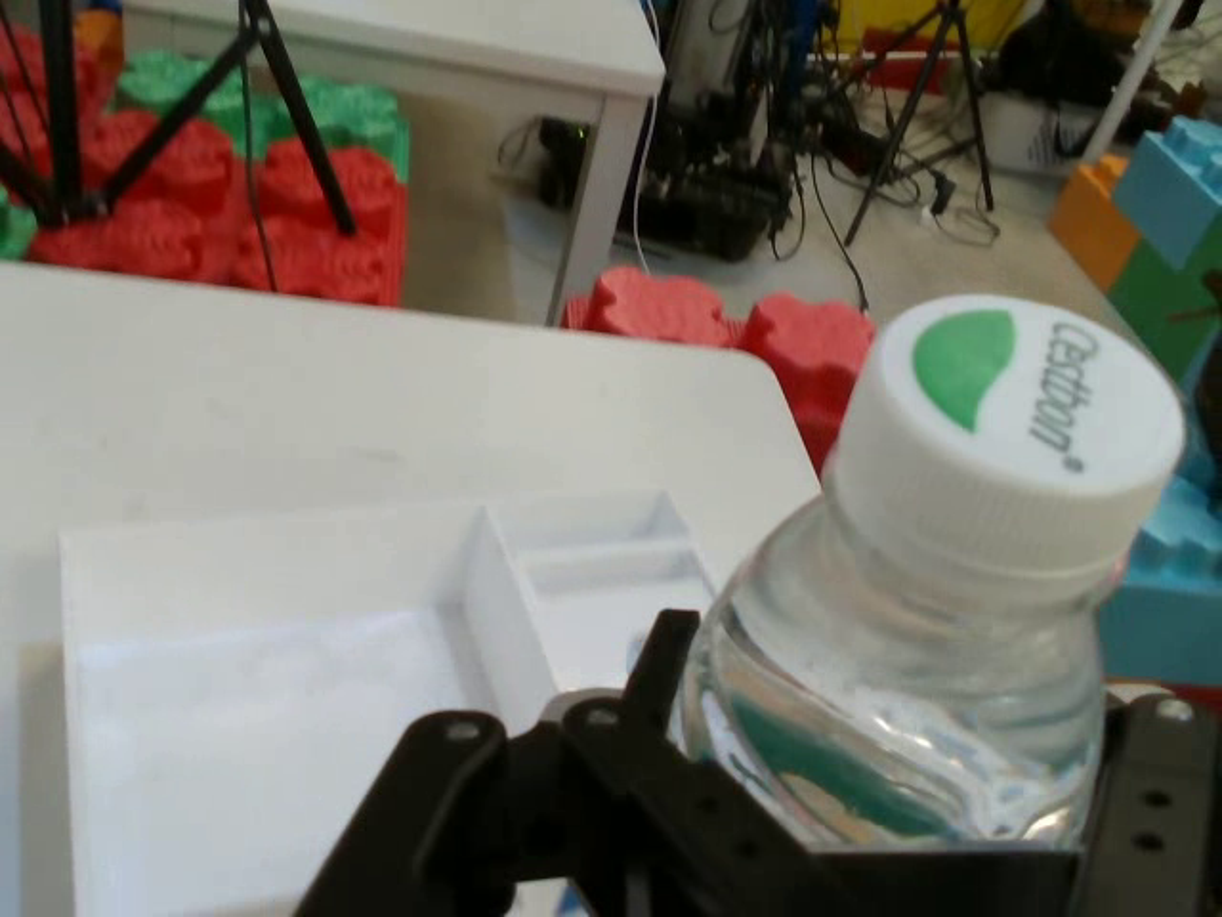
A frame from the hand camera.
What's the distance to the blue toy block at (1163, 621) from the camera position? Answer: 1.260 m
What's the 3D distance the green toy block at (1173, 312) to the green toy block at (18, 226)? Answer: 2.051 m
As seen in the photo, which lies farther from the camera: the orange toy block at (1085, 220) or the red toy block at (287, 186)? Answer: the orange toy block
